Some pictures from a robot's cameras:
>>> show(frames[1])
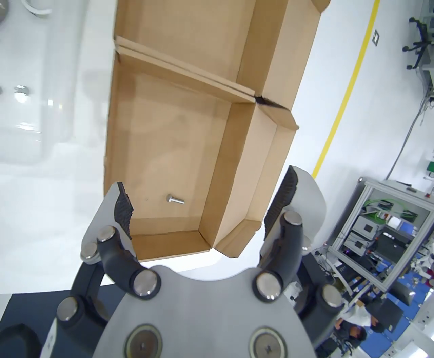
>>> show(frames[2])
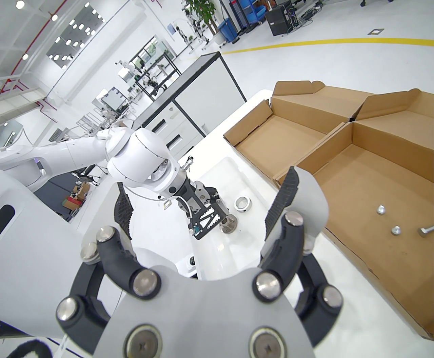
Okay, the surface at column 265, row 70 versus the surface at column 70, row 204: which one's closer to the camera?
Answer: The surface at column 265, row 70
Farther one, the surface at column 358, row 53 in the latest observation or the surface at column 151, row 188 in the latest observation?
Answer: The surface at column 358, row 53 in the latest observation
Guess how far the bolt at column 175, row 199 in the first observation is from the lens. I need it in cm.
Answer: About 34.5 centimeters
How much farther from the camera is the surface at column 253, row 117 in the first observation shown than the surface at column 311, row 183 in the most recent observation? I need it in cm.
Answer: 20.2 centimeters
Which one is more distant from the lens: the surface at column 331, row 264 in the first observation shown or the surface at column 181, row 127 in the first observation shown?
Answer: The surface at column 331, row 264 in the first observation shown
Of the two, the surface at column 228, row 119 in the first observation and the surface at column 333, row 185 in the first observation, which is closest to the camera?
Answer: The surface at column 228, row 119 in the first observation
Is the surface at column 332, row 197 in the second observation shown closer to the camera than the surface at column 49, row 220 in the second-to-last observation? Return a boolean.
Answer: False
